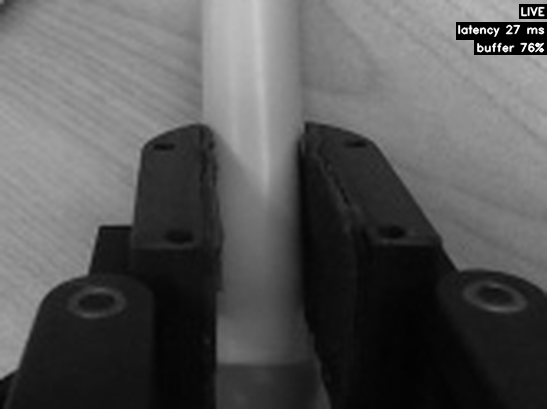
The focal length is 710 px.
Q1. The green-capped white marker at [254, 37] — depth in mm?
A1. 87

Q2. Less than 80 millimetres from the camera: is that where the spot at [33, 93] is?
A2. No

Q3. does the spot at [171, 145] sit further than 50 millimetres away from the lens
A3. Yes

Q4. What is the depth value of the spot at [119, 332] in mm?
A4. 63

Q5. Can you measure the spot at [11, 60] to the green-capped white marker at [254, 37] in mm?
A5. 51

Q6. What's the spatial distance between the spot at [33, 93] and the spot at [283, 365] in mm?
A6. 63

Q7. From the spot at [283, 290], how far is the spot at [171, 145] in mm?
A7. 22

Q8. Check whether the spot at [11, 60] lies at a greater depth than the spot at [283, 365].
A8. Yes

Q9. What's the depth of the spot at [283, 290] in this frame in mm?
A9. 87

